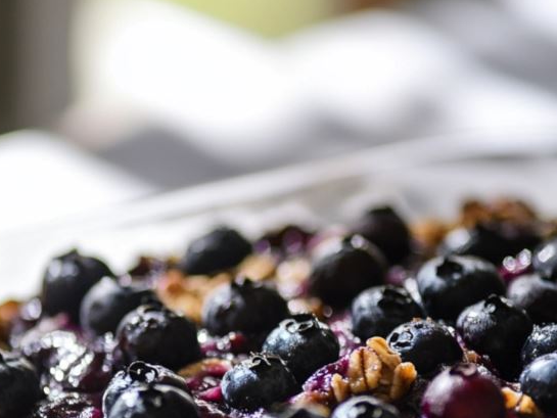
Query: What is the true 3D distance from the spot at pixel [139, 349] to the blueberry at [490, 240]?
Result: 7.3 cm
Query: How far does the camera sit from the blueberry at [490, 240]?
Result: 33.2 cm
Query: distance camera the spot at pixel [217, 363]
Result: 29.7 cm
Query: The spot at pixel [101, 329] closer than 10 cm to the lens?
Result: no
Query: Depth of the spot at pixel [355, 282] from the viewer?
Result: 31.8 cm
